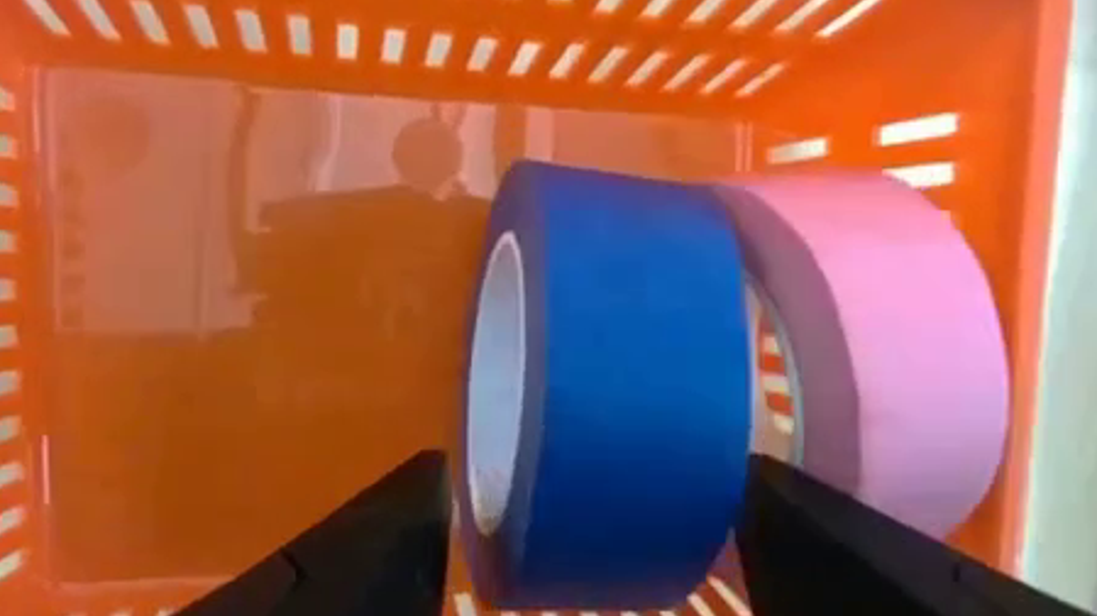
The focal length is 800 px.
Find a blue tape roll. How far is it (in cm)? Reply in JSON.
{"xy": [609, 392], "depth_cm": 8.3}
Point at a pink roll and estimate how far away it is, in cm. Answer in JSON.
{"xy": [863, 270], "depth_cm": 9.3}
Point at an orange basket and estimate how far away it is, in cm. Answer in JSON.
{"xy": [28, 470], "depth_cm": 12.5}
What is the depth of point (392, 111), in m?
0.13
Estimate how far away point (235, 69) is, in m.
0.12
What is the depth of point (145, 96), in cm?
12.5
